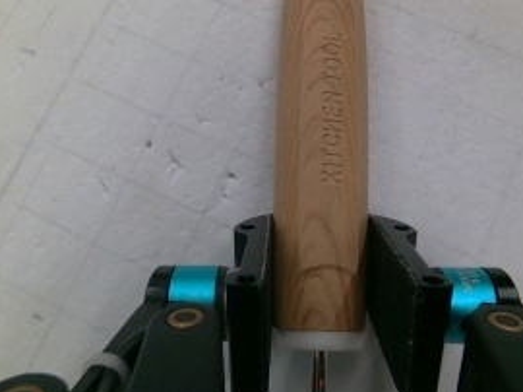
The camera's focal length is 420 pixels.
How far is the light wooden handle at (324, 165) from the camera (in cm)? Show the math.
Physical span ≈ 2.0 cm
Opposite edges: (276, 165), (367, 165)
Span in the image = 367 − 276 = 91 px
Depth = focal length × physical span ÷ span in the image = 420 × 2.0 ÷ 91 = 9.2 cm
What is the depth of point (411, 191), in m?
0.115
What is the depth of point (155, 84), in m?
0.121
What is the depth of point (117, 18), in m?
0.124
